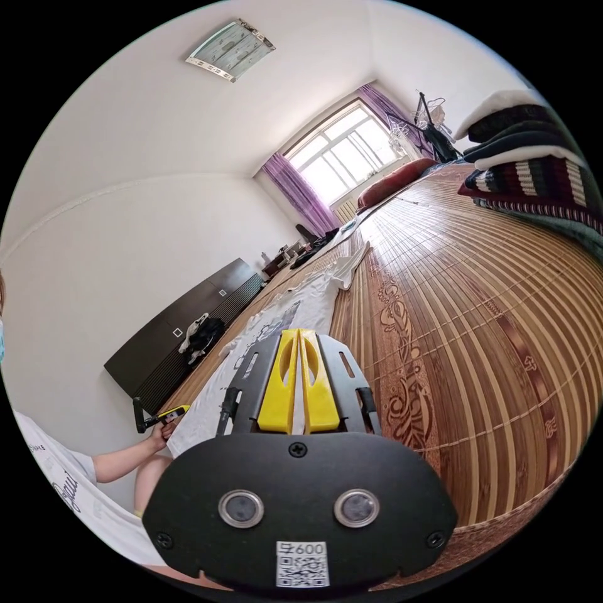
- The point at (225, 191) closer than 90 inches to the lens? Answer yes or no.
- No
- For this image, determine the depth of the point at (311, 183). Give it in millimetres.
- About 3838 millimetres
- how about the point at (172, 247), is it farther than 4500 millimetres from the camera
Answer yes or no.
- No
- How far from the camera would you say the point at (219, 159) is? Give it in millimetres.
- About 2576 millimetres
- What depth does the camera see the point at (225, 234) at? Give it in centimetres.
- About 264.8 centimetres
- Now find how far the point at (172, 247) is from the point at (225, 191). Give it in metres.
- About 2.003 metres
